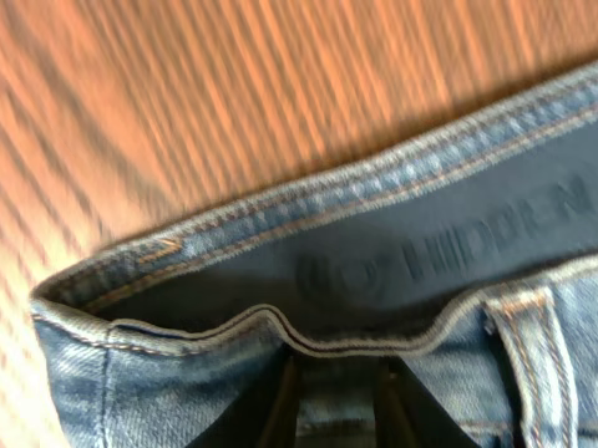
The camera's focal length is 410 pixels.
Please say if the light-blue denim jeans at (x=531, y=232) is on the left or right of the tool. right
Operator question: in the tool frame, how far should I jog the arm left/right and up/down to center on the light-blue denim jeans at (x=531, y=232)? 4.7 cm right and 2.8 cm up
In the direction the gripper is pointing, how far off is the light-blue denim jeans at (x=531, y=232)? 1.7 cm
